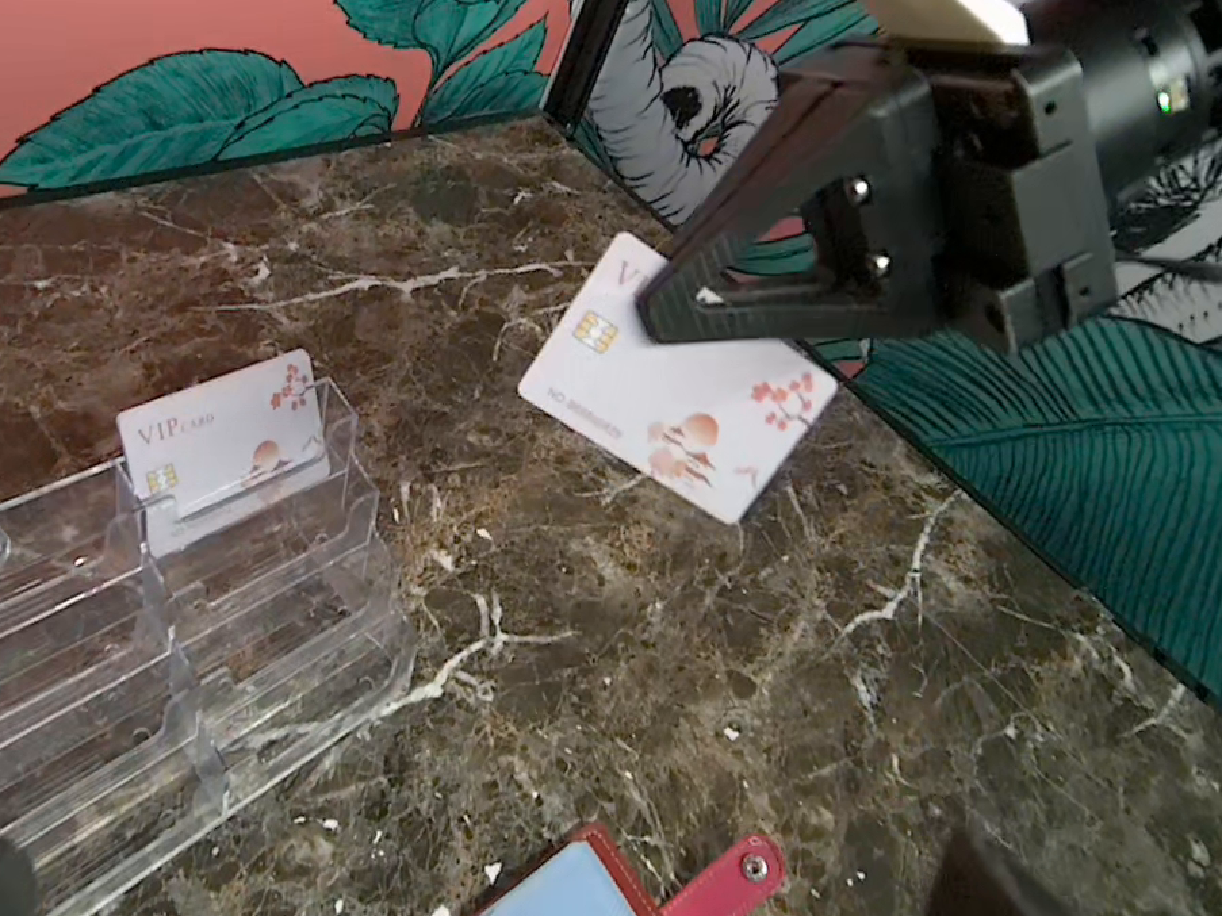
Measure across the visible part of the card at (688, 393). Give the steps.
Physical size ≈ 8.4 cm
Endpoints: (568, 309), (784, 460)
Size in the image = √((784 − 568)² + (460 − 309)²) = 264 px
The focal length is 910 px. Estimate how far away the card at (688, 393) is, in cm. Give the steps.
Distance from the camera = focal length × physical size ÷ size in the image = 910 × 8.4 ÷ 264 = 29.0 cm
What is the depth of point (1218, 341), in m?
0.604
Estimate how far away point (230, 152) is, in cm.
70.2
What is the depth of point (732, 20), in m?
0.796
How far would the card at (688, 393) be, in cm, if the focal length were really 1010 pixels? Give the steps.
Distance from the camera = focal length × physical size ÷ size in the image = 1010 × 8.4 ÷ 264 = 32.1 cm
